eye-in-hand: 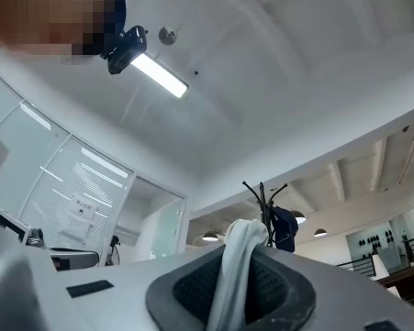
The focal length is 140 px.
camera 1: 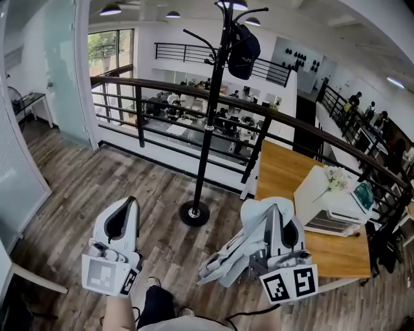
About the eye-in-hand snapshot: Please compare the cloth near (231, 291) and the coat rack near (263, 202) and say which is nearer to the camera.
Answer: The cloth
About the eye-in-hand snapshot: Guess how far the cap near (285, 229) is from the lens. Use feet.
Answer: Approx. 2.1 ft
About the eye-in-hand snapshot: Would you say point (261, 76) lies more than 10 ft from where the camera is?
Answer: No
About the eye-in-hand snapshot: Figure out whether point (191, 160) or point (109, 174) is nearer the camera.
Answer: Point (109, 174)
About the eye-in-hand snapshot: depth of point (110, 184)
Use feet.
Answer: Approx. 5.9 ft
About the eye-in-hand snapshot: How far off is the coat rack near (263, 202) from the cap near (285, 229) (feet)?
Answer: Approx. 0.7 ft
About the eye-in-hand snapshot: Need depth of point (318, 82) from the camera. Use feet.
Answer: Approx. 4.9 ft
